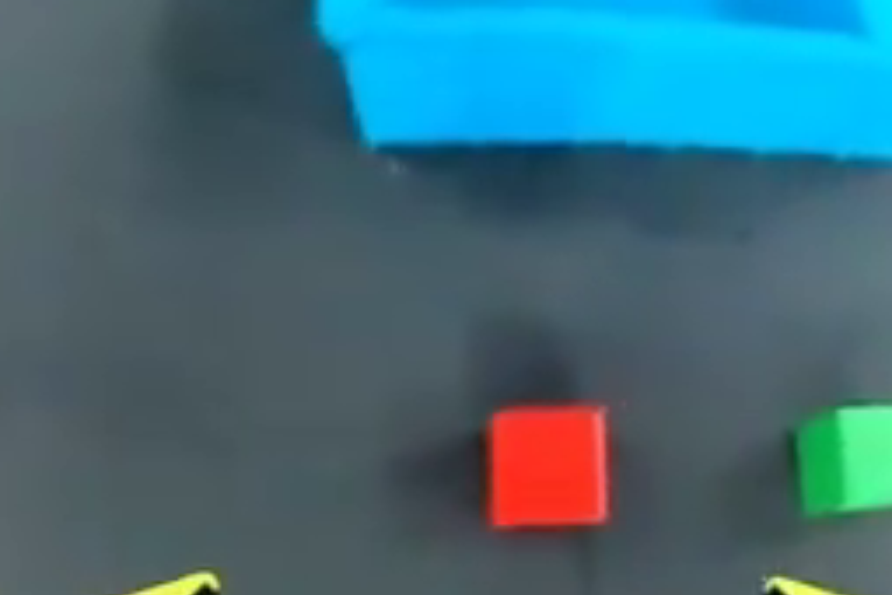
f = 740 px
please estimate depth for the green cube at pixel [858, 456]
In cm, please. Answer in JSON.
Answer: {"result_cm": 19.7}
Quick one: is the red cube at pixel [547, 449] under 5 centimetres wide? Answer in JSON.
Answer: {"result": true}
What depth does the camera see the red cube at pixel [547, 449] at in cm? Answer in JSON.
Answer: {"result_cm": 19.5}
